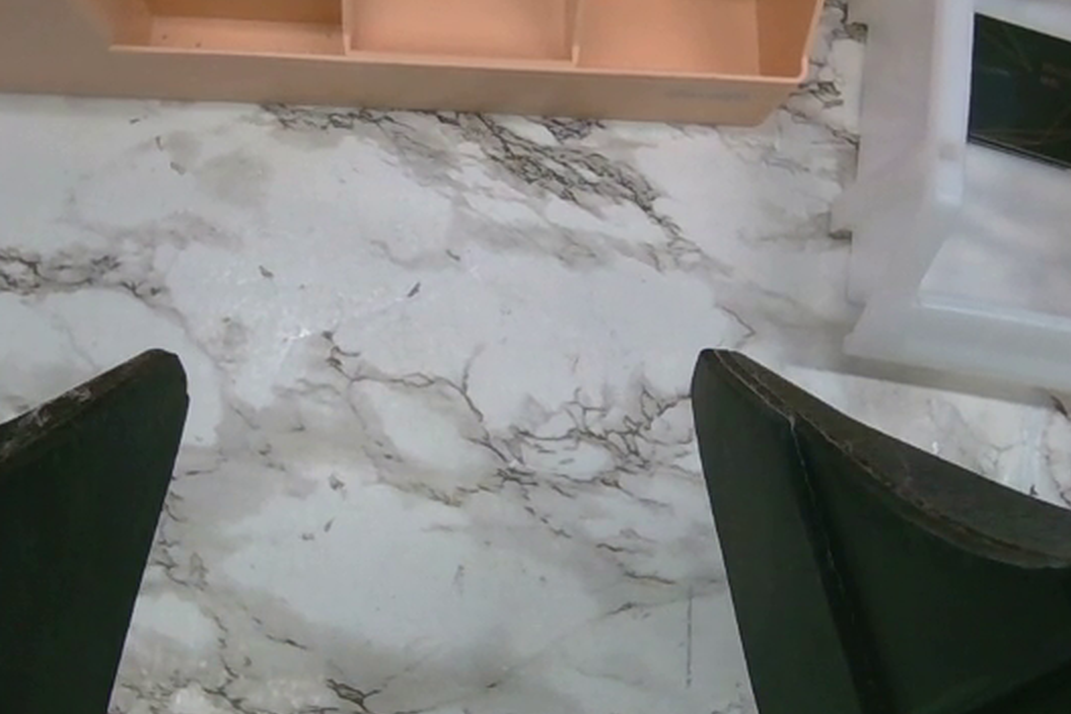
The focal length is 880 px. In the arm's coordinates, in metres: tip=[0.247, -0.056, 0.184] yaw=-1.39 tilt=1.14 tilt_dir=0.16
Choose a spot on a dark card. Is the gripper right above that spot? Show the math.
Dark card: at (1041, 76)
Going straight down, the gripper lands at: (437, 437)
Offset right in the picture ≈ 0.243 m
Offset up in the picture ≈ 0.144 m
Picture right, in the arm's axes = (cos(yaw), sin(yaw)) = (cos(-1.39), sin(-1.39)) = (0.180, -0.984)
Picture up, in the arm's axes = (-sin(yaw), cos(yaw)) = (0.984, 0.180)
Move = offset right × picture right + offset up × picture up = 0.243 × (0.180, -0.984) + 0.144 × (0.984, 0.180) = (0.185, -0.213) m
Goal = tip + move = (0.247, -0.056) + (0.185, -0.213) = (0.432, -0.269) m
Distance to move = √(0.185² + (-0.213)²) = 0.282 m
Lined up (within 0.02 m)? 0.282 ≥ 0.02, so no
